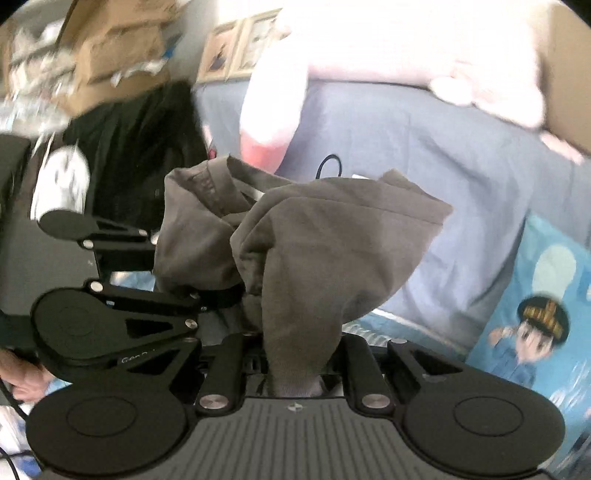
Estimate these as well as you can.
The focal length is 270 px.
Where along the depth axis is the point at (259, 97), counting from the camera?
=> Maybe 49.0 cm.
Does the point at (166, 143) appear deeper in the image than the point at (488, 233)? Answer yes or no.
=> Yes.
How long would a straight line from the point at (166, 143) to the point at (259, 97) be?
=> Straight line: 41.3 cm.
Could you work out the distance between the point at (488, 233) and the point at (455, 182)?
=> It's about 10.2 cm.
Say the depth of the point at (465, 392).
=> 5.3 cm.
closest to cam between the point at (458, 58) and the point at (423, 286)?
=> Should be the point at (458, 58).
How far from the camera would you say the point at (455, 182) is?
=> I'd estimate 39.2 cm.
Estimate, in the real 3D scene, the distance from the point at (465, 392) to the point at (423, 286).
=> Around 47.8 cm, point to point.
